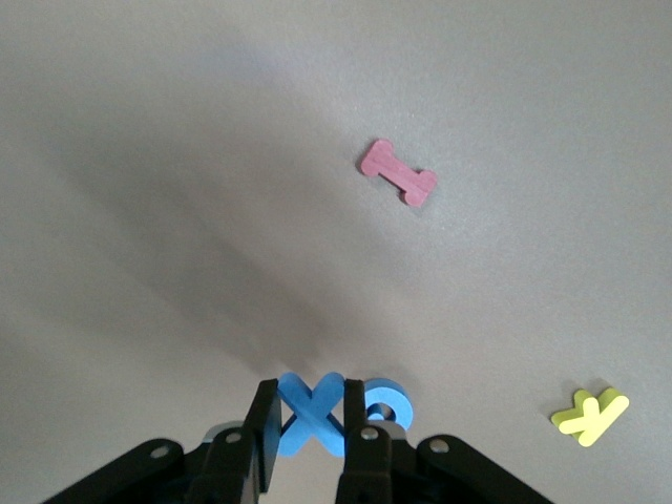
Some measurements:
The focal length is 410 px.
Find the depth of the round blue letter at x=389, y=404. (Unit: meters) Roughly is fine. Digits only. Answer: 0.20
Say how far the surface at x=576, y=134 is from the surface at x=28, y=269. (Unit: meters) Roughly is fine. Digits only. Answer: 0.25
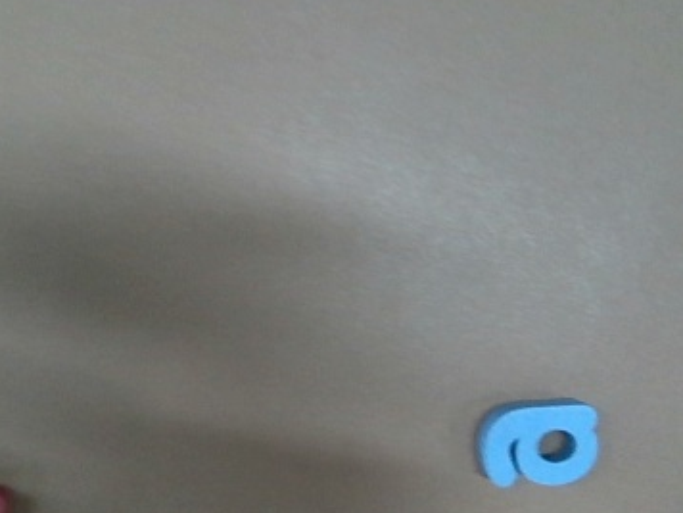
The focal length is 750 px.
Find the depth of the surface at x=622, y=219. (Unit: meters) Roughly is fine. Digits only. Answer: 0.22
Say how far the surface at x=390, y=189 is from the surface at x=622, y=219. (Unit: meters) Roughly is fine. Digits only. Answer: 0.07
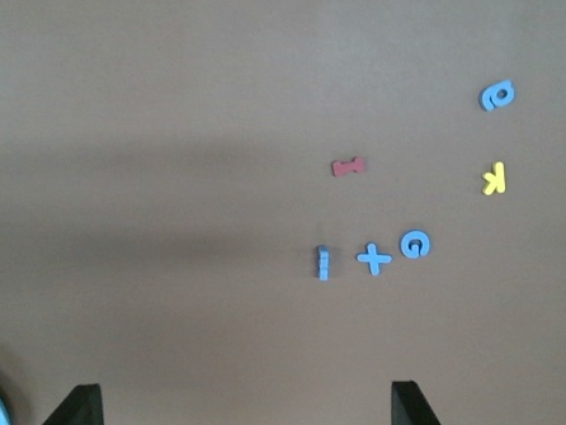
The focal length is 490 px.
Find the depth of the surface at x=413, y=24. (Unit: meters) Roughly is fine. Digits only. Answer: 0.50
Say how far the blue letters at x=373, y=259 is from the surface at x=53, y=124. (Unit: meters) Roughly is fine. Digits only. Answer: 0.38
